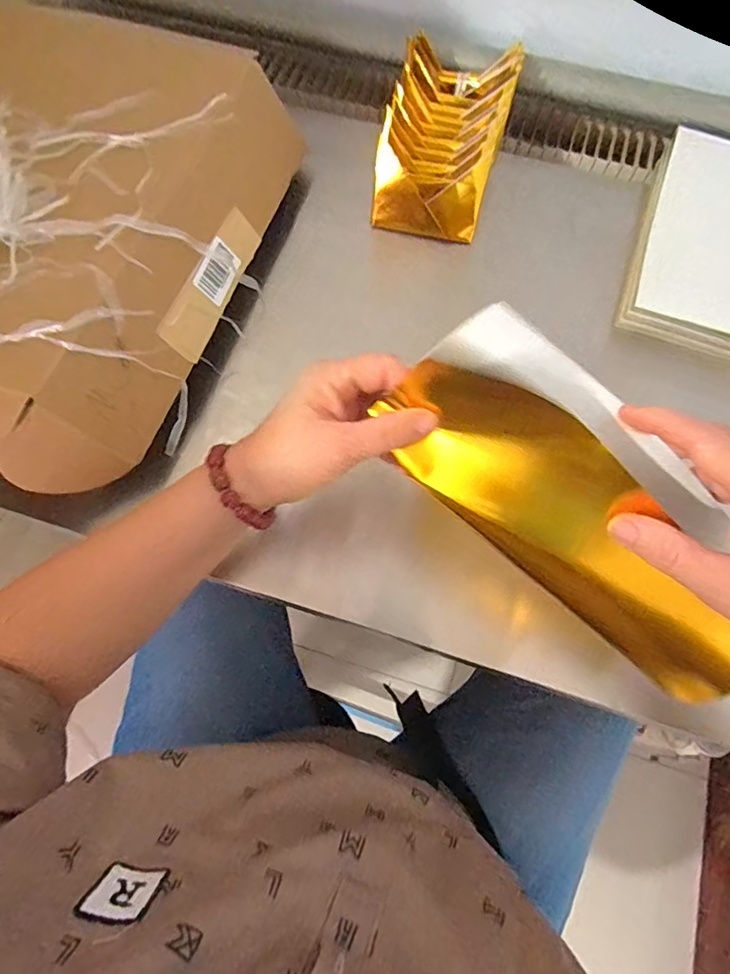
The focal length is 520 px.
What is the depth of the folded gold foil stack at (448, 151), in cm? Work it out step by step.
Edge pixels: (517, 45), (460, 244)
Actual size: about 19.7 cm
Apparent size = sqrt((517 - 460)^2 + (244 - 45)^2) = 207 px
Distance from the camera = focal length * actual size / apparent size = 520 * 19.7 / 207 = 49.5 cm
